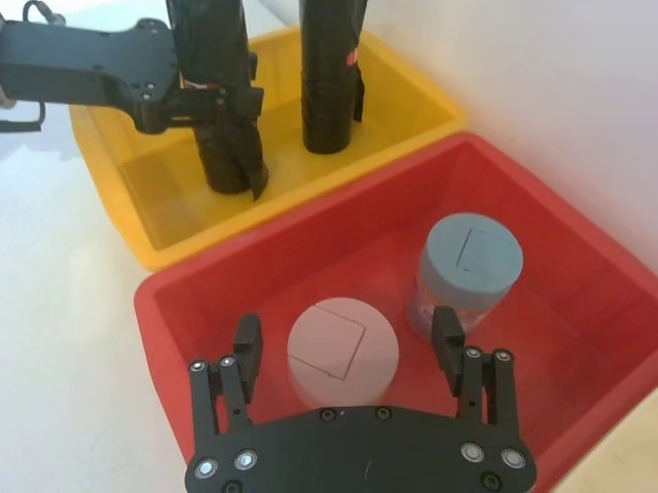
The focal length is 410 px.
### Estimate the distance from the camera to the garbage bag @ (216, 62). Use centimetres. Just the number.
23.9

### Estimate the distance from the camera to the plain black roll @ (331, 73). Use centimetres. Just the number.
28.7

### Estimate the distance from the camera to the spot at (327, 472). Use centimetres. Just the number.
10.4

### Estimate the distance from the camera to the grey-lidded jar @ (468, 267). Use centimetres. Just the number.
19.5

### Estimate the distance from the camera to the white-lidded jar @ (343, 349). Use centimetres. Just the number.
17.0

